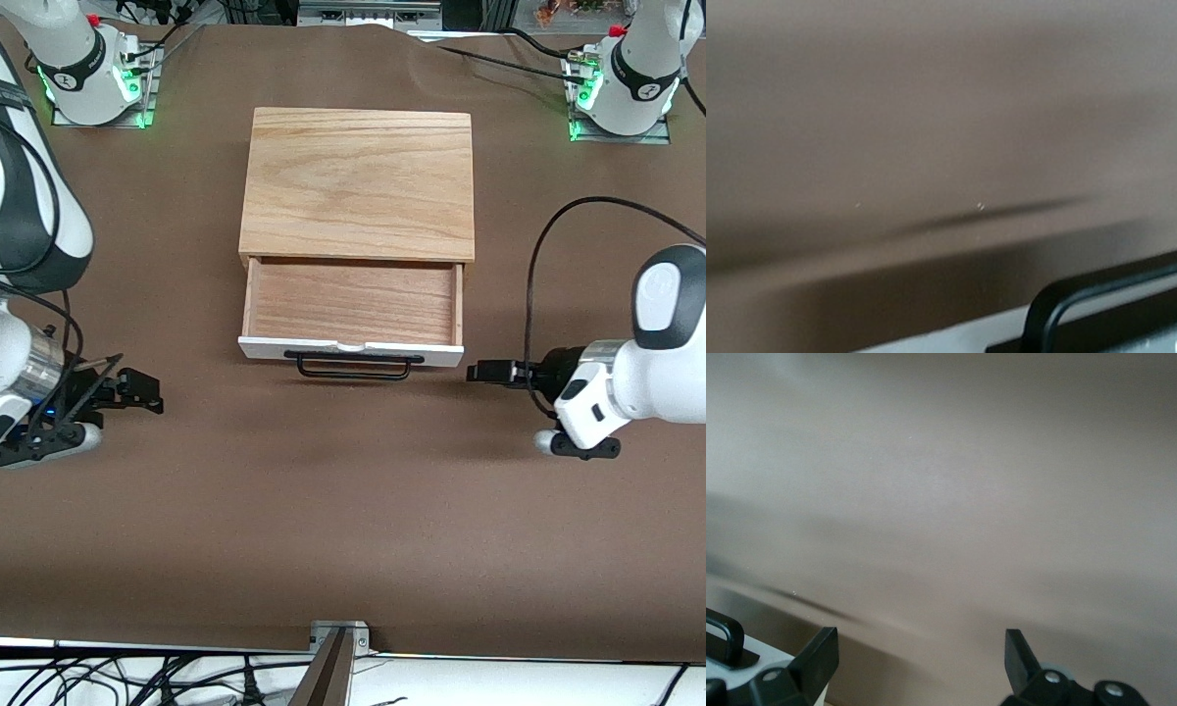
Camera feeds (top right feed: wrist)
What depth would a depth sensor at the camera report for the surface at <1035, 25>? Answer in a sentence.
The surface at <1035, 25> lies at roughly 403 mm from the camera.
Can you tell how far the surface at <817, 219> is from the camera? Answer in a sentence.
Relative to the camera, the surface at <817, 219> sits at a depth of 344 mm.
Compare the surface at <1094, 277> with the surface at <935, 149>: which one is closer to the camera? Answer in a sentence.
When the surface at <1094, 277> and the surface at <935, 149> are compared by distance to the camera, the closer is the surface at <1094, 277>.
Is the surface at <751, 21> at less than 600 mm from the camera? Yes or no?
yes
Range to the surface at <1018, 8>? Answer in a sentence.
From where the picture was taken, the surface at <1018, 8> is about 390 mm away.
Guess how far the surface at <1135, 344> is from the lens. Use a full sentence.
The camera's distance to the surface at <1135, 344> comes out to 291 mm.
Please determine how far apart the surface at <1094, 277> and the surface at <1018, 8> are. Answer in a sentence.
distance from the surface at <1094, 277> to the surface at <1018, 8> is roughly 199 mm
